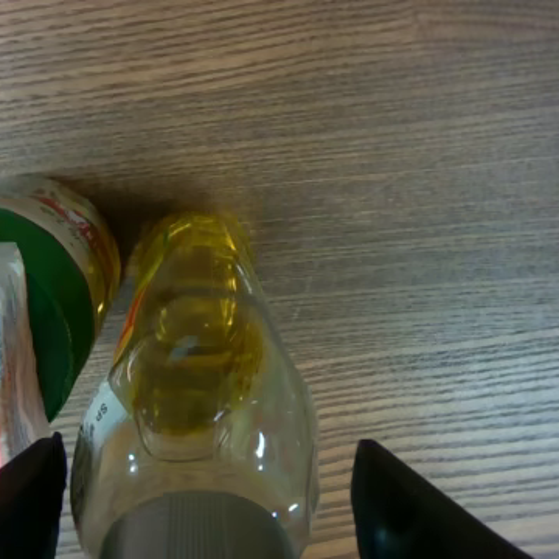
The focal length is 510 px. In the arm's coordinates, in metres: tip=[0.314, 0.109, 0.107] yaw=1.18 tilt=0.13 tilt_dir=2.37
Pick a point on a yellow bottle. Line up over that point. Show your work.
Yellow bottle: at (197, 437)
Where the gripper would land: (206, 463)
Gap right in the image ~ -0.002 m
Gap up in the image ~ 0.005 m
Image right, in the arm's axes = (cos(yaw), sin(yaw)) = (cos(1.18), sin(1.18)) = (0.381, 0.925)
Image up, in the arm's axes = (-sin(yaw), cos(yaw)) = (-0.925, 0.381)
Move = gap right * image right + gap up * image up = -0.002 * (0.381, 0.925) + 0.005 * (-0.925, 0.381) = (-0.005, 0.000) m
Goal = tip + move = (0.314, 0.109) + (-0.005, 0.000) = (0.309, 0.109) m
Distance to move = sqrt((-0.005)**2 + 0.000**2) = 0.005 m
Already lined up (within 0.02 m)? 0.005 < 0.02, so yes
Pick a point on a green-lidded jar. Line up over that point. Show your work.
Green-lidded jar: at (31, 215)
Where the gripper would land: (206, 463)
Gap right in the image ~ -0.047 m
Gap up in the image ~ 0.036 m
Image right, in the arm's axes = (cos(yaw), sin(yaw)) = (cos(1.18), sin(1.18)) = (0.381, 0.925)
Image up, in the arm's axes = (-sin(yaw), cos(yaw)) = (-0.925, 0.381)
Move = gap right * image right + gap up * image up = -0.047 * (0.381, 0.925) + 0.036 * (-0.925, 0.381) = (-0.051, -0.030) m
Goal = tip + move = (0.314, 0.109) + (-0.051, -0.030) = (0.263, 0.079) m
Distance to move = sqrt((-0.051)**2 + (-0.030)**2) = 0.059 m
Already lined up (within 0.02 m)? 0.059 >= 0.02, so no
